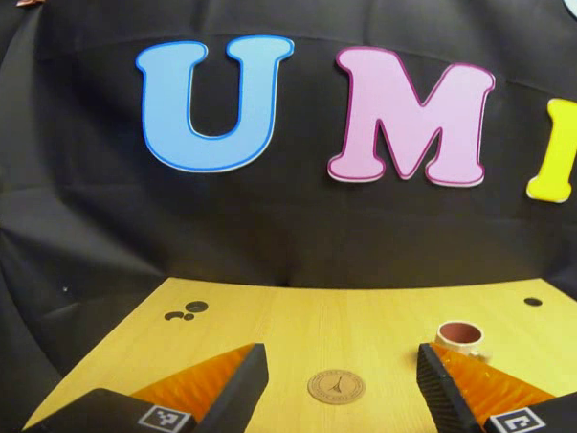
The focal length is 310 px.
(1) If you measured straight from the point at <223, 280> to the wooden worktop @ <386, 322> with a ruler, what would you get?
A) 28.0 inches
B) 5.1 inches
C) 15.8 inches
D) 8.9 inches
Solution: C
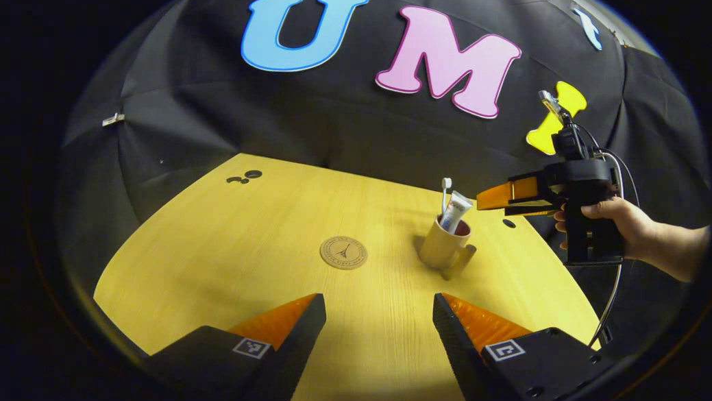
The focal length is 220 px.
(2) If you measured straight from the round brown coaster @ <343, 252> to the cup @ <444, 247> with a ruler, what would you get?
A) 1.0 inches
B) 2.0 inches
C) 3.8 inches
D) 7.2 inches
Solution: D
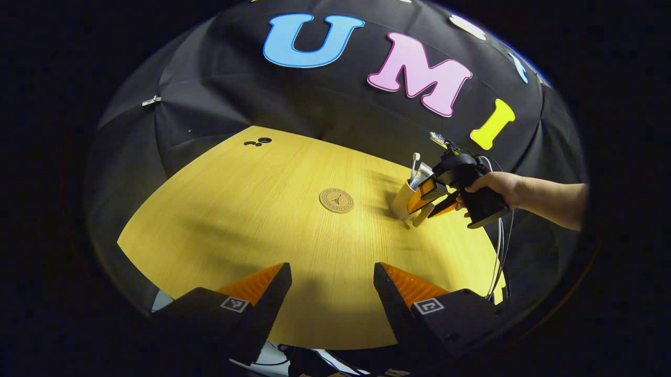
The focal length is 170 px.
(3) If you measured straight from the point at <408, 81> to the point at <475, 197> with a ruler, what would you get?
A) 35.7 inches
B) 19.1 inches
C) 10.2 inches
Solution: B
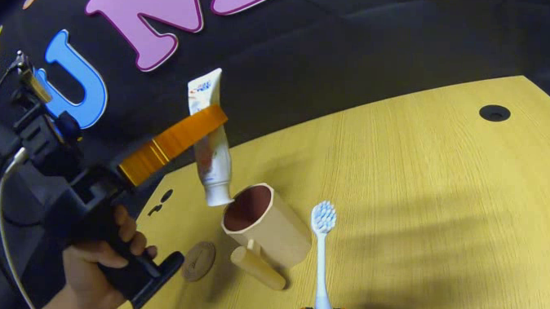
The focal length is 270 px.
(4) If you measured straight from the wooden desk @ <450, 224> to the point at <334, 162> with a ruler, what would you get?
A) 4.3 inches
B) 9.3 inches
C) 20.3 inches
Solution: B
